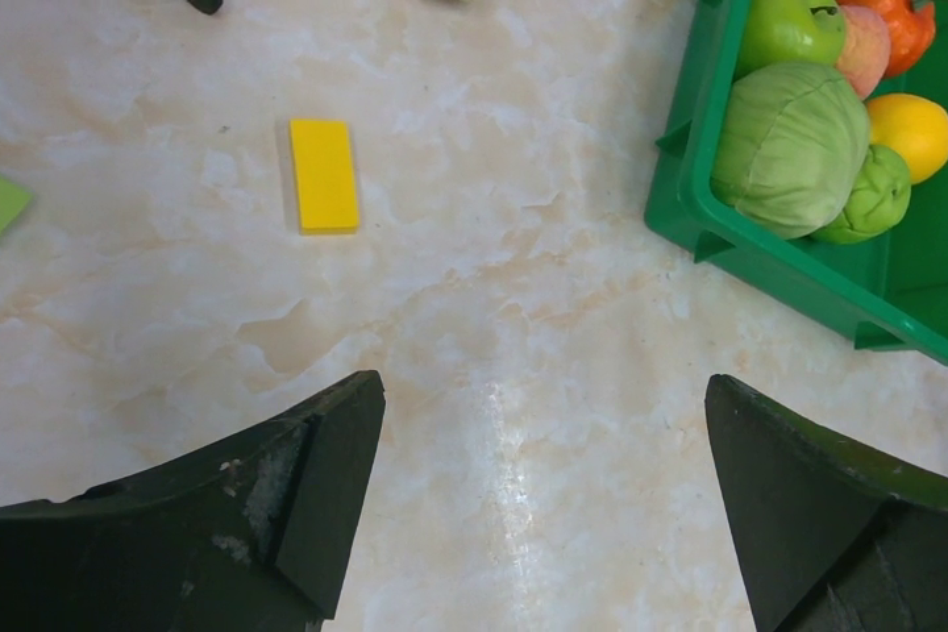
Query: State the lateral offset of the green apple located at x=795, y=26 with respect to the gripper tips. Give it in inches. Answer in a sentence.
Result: For the fingers to line up with the green apple located at x=795, y=26, the hand should shift 5.8 in right.
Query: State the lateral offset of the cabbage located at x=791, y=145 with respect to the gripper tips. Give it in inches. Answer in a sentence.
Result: For the fingers to line up with the cabbage located at x=791, y=145, the hand should shift 5.0 in right.
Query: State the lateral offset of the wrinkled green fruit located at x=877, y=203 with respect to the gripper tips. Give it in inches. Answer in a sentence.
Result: For the fingers to line up with the wrinkled green fruit located at x=877, y=203, the hand should shift 8.2 in right.
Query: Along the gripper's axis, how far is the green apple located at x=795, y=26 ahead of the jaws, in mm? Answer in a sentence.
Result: The forward distance from the fingertips along the approach axis to the green apple located at x=795, y=26 is 256 mm.
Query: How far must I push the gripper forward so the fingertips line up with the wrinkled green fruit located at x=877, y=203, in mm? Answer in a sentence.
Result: Counting only the direction the gripper points, the wrinkled green fruit located at x=877, y=203 is ahead of the jaw tips by 196 mm.
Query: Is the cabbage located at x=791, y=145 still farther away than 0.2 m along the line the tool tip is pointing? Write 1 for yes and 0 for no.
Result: 0
